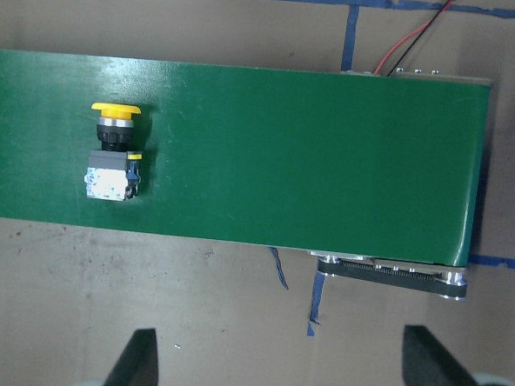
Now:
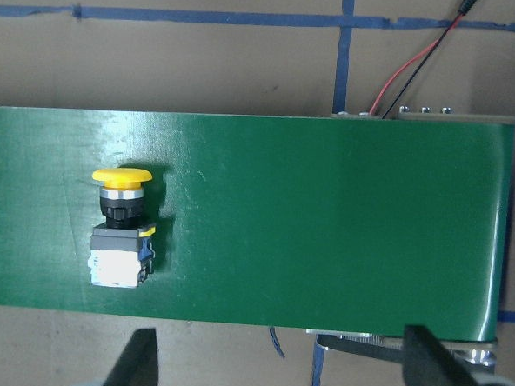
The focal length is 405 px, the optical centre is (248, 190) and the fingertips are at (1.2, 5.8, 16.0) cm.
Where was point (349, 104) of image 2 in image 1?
[354, 70]
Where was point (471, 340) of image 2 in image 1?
[447, 264]
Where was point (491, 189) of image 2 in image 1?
[468, 138]
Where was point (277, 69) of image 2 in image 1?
[293, 38]
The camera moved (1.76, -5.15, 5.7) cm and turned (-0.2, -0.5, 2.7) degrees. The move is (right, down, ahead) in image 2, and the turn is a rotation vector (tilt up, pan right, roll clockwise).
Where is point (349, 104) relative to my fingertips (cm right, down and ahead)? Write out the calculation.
In image 1: (354, 70)
Lens distortion: small
With the camera's turn undone = (354, 70) rotated by (0.2, 0.5, -2.7) degrees = (352, 63)
Parallax in y = 63 − 104 = -41 px
Pixels from centre = 63 − 190 = -127 px
Depth = (focal length × move down − pixels from centre × move ahead) ÷ parallax = (405 × (-5.15) − (-127) × 5.7) ÷ (-41) = (-2085.75 − (-723.9)) ÷ (-41) = -1361.85 ÷ (-41) = 33.2 cm
Right of the camera = (x − centre x) × depth ÷ focal length = (349 − 248) × 33.2 ÷ 405 = 8.3 cm
Down from the camera = (y − centre y) × depth ÷ focal length = (104 − 190) × 33.2 ÷ 405 = -7.0 cm
Offset = (right, down, depth) − fingertips = (8.3, -7.0, 33.2) − (1.2, 5.8, 16.0) = (7.1, -12.8, 17.2) cm
Between the fingers? no
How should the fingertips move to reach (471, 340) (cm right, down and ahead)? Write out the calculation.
In image 1: (447, 264)
Lens distortion: small
With the camera's turn undone = (447, 264) rotated by (0.2, 0.5, -2.7) degrees = (455, 253)
Parallax in y = 253 − 340 = -87 px
Pixels from centre = 253 − 190 = 63 px
Depth = (focal length × move down − pixels from centre × move ahead) ÷ parallax = (405 × (-5.15) − 63 × 5.7) ÷ (-87) = (-2085.75 − 359.1) ÷ (-87) = -2444.85 ÷ (-87) = 28.1 cm
Right of the camera ≈ 15.6 cm
Down from the camera ≈ 10.5 cm
Offset = (right, down, depth) − fingertips = (15.6, 10.5, 28.1) − (1.2, 5.8, 16.0) = (14.4, 4.7, 12.1) cm
Between the fingers? no
